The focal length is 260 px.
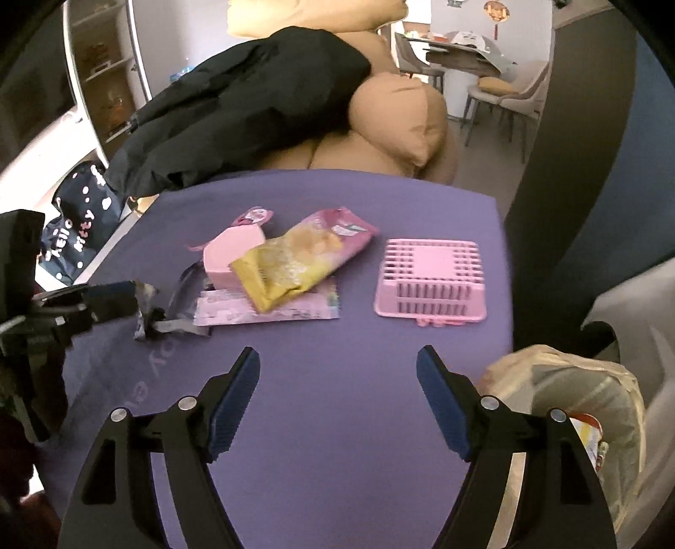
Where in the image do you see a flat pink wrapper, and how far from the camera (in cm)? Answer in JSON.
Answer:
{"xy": [273, 316], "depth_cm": 18.8}

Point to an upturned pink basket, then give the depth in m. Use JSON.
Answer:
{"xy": [430, 279], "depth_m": 0.165}

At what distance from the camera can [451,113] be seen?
77.85 inches

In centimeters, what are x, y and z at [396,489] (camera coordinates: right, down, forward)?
(3.4, 11.9, 11.4)

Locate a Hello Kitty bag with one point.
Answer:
(76, 237)

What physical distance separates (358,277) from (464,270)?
0.288 ft

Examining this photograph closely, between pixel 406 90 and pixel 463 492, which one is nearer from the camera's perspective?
pixel 463 492

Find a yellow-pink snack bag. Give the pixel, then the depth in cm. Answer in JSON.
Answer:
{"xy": [304, 254], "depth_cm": 20.9}

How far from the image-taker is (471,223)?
246 millimetres

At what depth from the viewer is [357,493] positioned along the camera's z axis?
0.379 ft

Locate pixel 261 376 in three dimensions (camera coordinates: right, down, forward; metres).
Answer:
(-0.054, 0.065, 0.171)

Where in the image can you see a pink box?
(230, 256)

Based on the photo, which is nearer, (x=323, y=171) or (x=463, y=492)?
(x=463, y=492)

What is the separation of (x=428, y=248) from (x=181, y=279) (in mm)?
236

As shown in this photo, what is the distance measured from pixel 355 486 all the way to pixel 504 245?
24.7 cm

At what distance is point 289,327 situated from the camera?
194 millimetres

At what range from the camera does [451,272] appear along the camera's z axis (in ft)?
0.536

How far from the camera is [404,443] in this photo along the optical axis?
132 mm

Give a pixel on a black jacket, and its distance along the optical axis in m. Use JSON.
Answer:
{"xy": [253, 106], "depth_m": 0.369}

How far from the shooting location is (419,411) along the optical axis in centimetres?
14.3

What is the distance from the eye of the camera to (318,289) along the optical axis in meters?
0.202

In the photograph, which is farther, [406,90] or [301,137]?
[301,137]
